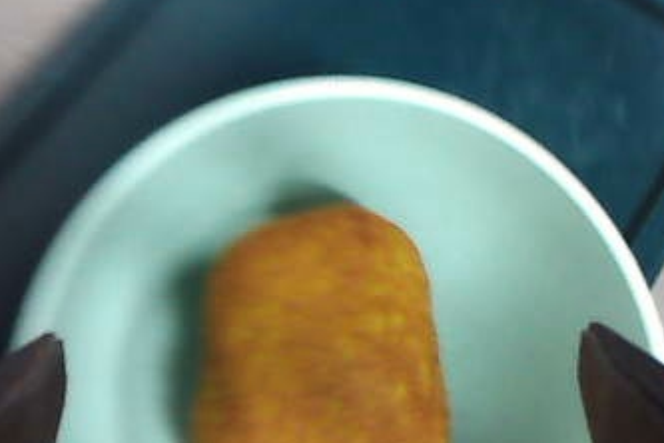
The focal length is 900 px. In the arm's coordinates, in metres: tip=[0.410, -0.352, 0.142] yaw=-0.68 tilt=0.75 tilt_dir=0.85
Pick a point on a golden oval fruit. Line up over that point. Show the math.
Golden oval fruit: pixel (322, 382)
Going straight down, the gripper lands at: (320, 405)
Offset right in the picture ≈ 0.000 m
Offset up in the picture ≈ 0.004 m
Picture right, in the arm's axes = (cos(yaw), sin(yaw)) = (cos(-0.68), sin(-0.68)) = (0.778, -0.629)
Picture up, in the arm's axes = (-sin(yaw), cos(yaw)) = (0.629, 0.778)
Move = offset right × picture right + offset up × picture up = 0.000 × (0.778, -0.629) + 0.004 × (0.629, 0.778) = (0.003, 0.003) m
New position = tip + move = (0.410, -0.352) + (0.003, 0.003) = (0.413, -0.349) m
Length of the move = √(0.003² + 0.003²) = 0.004 m
Lined up before the move (within 0.02 m)? 0.004 < 0.02, so yes
